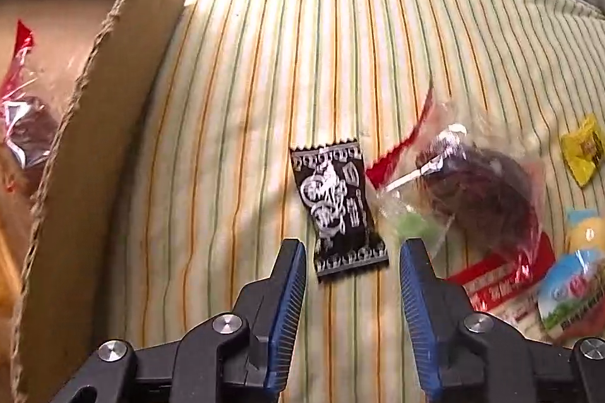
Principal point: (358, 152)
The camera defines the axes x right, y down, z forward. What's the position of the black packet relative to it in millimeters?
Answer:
-6, 22, 143
